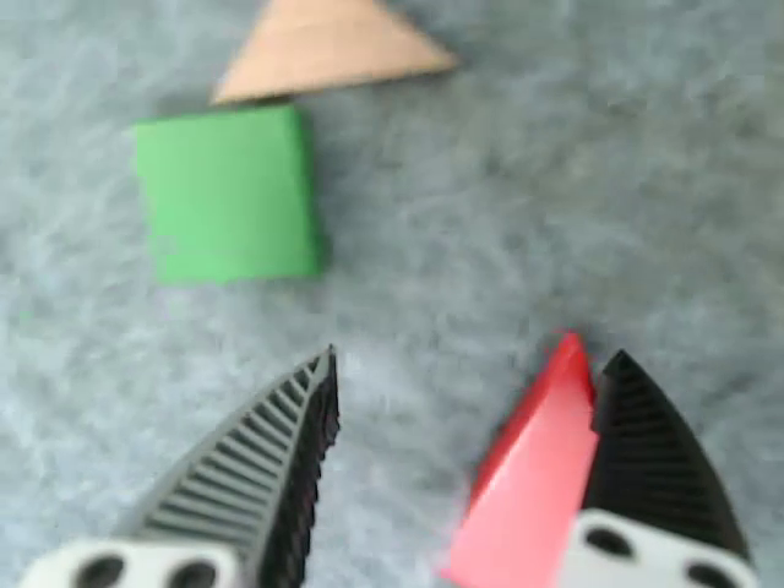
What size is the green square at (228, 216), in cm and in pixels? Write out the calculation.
Physical size ≈ 3.4 cm
Opposite edges: (218, 111), (235, 278)
Apparent size = sqrt((235 - 218)^2 + (278 - 111)^2) = 168 px
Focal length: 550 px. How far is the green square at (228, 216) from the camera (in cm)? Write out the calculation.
Depth = focal length * physical size / apparent size = 550 * 3.4 / 168 = 11.1 cm
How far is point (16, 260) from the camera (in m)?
0.136
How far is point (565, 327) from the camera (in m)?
0.122
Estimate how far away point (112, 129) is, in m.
0.123
